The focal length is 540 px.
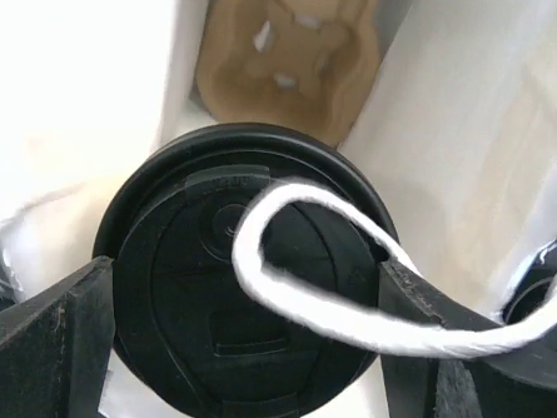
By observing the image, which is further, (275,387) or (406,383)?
(275,387)

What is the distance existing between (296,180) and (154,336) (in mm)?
56

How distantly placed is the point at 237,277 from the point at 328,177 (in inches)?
1.42

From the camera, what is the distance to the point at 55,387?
0.103 m

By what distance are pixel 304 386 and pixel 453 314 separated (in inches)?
2.39

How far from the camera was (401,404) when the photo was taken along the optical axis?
122mm

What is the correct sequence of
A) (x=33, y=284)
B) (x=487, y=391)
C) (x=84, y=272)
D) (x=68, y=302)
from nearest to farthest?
(x=487, y=391) < (x=68, y=302) < (x=84, y=272) < (x=33, y=284)

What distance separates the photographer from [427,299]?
112mm

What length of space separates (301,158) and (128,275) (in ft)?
0.181

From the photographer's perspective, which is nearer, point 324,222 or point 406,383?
point 406,383

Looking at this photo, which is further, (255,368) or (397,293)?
(255,368)

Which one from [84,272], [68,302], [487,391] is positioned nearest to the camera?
[487,391]

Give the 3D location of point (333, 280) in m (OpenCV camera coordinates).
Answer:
(0.015, 0.019, 0.147)

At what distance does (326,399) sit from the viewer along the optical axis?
150mm

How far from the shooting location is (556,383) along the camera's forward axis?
0.066 meters

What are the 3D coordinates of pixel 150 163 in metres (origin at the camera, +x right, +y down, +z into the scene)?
(-0.034, -0.012, 0.142)

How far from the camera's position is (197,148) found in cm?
14.2

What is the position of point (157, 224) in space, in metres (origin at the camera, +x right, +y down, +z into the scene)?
(-0.031, 0.004, 0.139)

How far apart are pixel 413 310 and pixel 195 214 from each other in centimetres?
6.0

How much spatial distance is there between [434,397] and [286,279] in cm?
5.5

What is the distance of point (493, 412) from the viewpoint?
0.074m

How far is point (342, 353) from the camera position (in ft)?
0.485

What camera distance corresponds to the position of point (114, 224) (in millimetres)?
147
